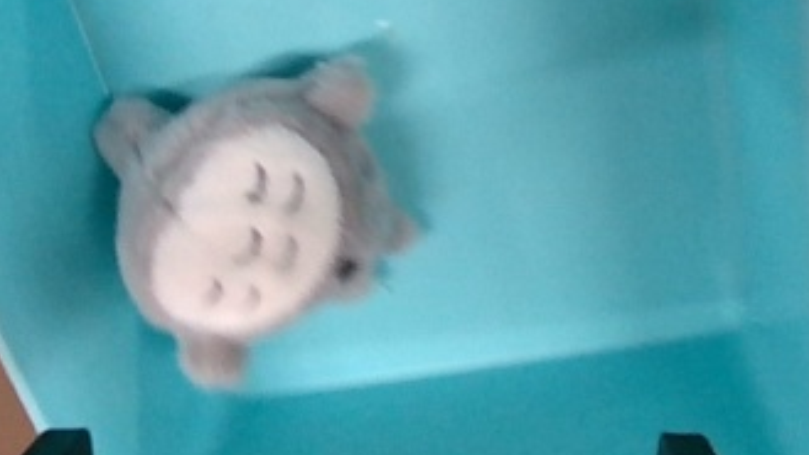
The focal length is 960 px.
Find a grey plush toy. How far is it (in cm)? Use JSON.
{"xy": [256, 215], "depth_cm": 29.9}
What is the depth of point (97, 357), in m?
0.330
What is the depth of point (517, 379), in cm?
38.9
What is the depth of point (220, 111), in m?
0.317
